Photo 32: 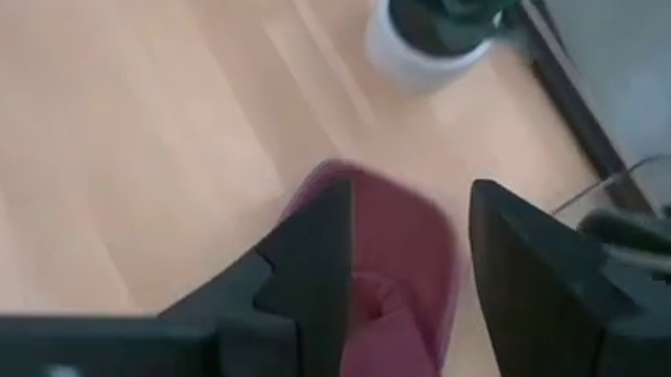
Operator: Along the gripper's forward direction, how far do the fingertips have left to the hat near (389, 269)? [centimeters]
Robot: 27 cm or so.
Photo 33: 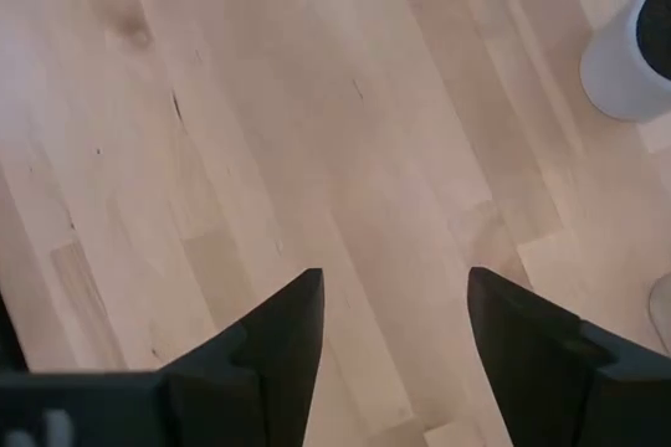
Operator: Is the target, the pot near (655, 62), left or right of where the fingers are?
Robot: Right.
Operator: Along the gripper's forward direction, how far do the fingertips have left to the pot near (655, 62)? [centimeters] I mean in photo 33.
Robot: Around 22 cm to go.
